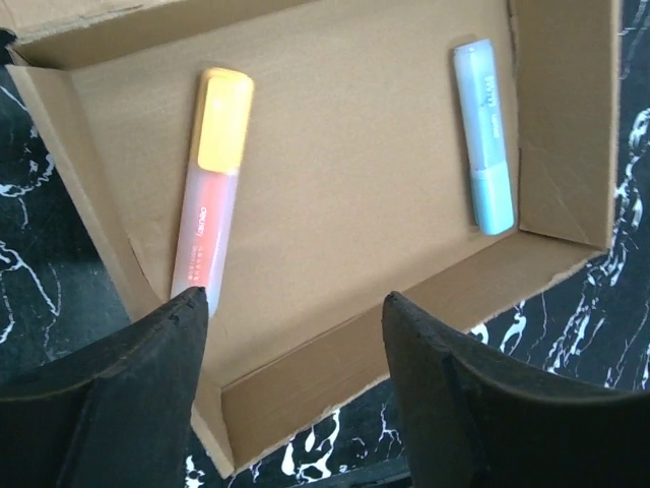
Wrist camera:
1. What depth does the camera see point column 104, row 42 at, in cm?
15.4 centimeters
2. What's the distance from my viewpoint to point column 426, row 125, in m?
0.264 meters
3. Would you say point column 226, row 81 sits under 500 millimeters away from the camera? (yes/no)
Yes
